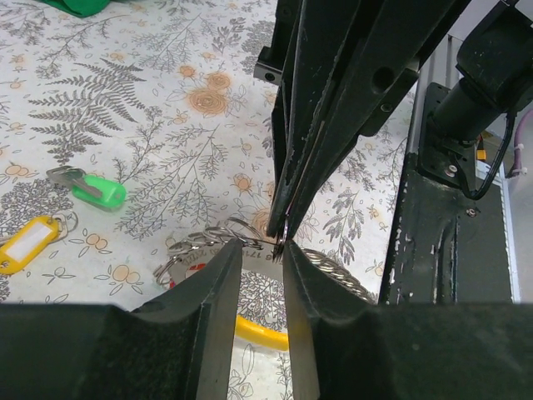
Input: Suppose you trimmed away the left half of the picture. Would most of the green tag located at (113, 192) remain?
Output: no
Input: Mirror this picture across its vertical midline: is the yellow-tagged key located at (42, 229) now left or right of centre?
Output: right
